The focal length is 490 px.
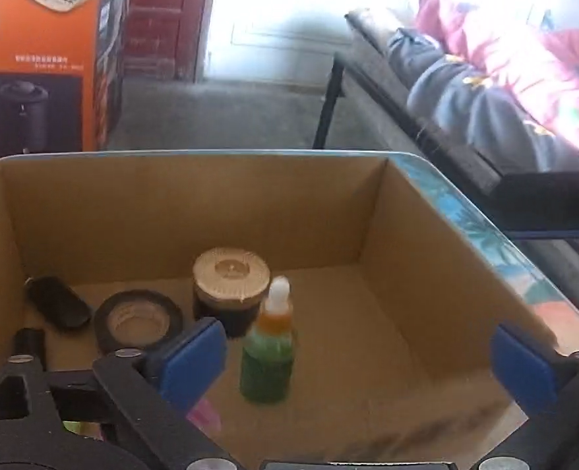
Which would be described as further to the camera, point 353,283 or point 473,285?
point 353,283

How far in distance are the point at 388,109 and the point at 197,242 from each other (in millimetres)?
827

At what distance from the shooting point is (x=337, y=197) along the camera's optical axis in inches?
15.42

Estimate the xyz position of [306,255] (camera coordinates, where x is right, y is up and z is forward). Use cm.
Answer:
(1.4, -1.7, 41.9)

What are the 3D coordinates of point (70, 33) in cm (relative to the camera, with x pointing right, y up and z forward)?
(-54.9, 47.5, 105.2)

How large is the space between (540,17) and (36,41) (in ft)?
7.256

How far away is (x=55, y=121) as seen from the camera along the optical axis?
3.902 feet

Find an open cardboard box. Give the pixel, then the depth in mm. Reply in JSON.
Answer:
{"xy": [410, 252], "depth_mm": 362}

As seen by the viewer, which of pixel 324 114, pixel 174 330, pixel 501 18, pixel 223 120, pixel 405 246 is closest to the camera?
pixel 174 330

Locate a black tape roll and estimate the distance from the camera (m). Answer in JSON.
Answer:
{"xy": [140, 320], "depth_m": 0.333}

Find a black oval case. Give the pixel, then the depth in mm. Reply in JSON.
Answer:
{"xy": [57, 302], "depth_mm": 331}

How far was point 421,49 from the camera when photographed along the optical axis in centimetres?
95.3

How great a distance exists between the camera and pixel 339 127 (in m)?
1.704

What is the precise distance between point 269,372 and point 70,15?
1.084 metres

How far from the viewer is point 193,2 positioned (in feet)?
5.831

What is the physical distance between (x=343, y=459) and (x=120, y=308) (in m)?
0.190

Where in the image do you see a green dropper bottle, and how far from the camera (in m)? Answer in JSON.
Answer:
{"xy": [268, 351], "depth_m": 0.278}

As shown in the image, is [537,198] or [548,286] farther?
[548,286]

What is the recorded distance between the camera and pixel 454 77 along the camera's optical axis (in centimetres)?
82.9

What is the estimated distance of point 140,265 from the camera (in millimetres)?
372

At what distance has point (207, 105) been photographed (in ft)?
5.886

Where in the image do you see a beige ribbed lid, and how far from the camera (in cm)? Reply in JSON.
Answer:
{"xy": [230, 282], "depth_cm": 33.6}
